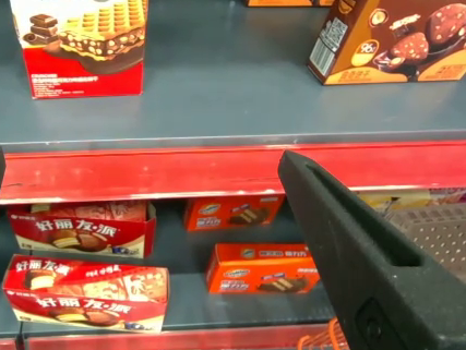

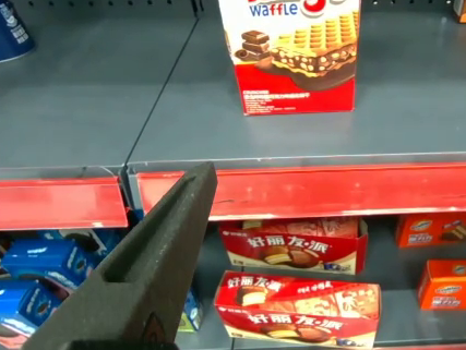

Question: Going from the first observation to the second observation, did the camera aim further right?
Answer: No

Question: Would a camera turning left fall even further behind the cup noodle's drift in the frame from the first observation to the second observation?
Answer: Yes

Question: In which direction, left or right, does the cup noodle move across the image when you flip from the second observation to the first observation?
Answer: Left

